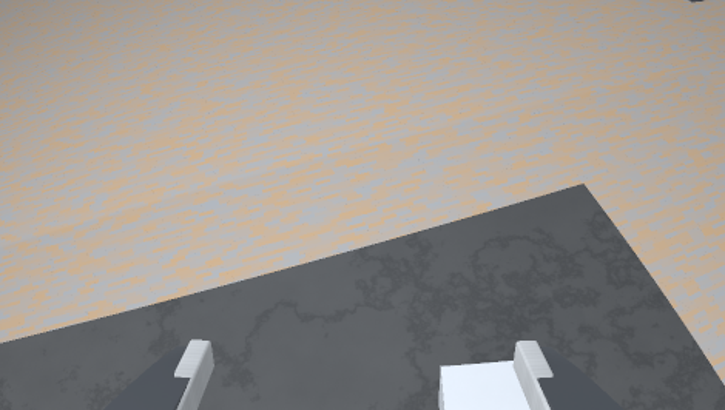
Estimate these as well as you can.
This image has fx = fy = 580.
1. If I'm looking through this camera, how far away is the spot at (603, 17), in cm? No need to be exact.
239 centimetres from the camera.
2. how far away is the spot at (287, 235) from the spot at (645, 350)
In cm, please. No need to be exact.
Approximately 134 centimetres.
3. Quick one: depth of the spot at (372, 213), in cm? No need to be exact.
I'd estimate 169 centimetres.
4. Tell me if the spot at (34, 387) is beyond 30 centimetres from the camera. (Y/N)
Y
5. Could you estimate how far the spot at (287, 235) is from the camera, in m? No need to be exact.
I'd estimate 1.66 metres.
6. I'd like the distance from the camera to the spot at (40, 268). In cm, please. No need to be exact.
164 centimetres or so.
